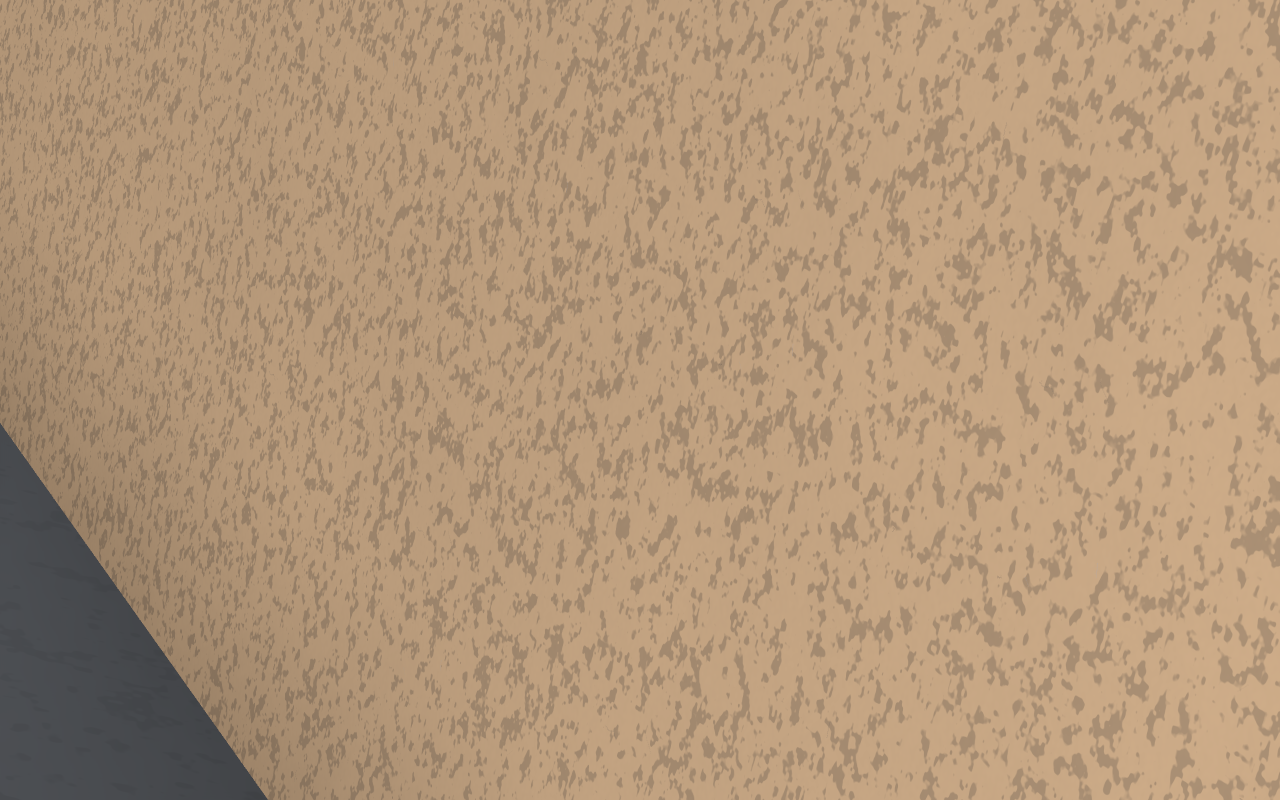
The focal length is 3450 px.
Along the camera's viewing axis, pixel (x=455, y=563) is 0.40 meters out.
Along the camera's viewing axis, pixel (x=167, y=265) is 0.50 meters out.
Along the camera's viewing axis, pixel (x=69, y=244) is 0.54 meters out.
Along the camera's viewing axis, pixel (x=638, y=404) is 0.36 meters out.
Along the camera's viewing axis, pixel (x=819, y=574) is 0.32 meters out.
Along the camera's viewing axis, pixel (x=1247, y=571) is 0.27 meters out.
